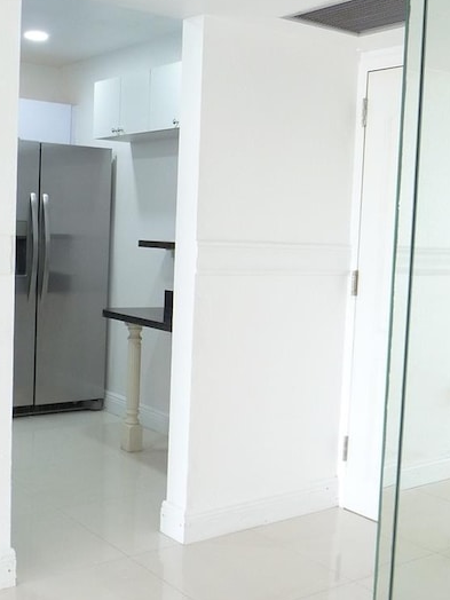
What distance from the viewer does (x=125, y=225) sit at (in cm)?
543

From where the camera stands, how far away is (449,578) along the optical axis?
2.40 meters

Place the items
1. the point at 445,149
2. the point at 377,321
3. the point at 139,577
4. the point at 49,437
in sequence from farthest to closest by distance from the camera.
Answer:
the point at 49,437
the point at 377,321
the point at 139,577
the point at 445,149

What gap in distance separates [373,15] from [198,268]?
3.99 ft

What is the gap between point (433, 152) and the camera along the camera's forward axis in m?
2.37

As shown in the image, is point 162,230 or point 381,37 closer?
point 381,37

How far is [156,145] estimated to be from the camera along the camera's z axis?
5159mm

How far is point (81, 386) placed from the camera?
5463 millimetres

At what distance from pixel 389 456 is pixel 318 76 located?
186cm

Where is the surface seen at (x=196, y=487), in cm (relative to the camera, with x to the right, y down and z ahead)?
(-12, 77, 342)

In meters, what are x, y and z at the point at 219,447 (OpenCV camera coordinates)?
(-0.02, 0.61, 3.49)

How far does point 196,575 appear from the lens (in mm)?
3117

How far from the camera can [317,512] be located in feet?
12.7

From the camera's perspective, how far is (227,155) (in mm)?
3399

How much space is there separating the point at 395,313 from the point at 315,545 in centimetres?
141

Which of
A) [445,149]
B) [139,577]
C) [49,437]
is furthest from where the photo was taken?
[49,437]

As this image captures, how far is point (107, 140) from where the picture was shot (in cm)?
536

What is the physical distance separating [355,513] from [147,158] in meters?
2.55

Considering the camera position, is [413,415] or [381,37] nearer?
[413,415]

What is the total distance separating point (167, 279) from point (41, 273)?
2.66 ft

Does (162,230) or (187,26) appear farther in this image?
(162,230)

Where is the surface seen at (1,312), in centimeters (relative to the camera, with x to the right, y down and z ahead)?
(-76, 4, 281)

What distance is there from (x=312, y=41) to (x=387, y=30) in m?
0.32
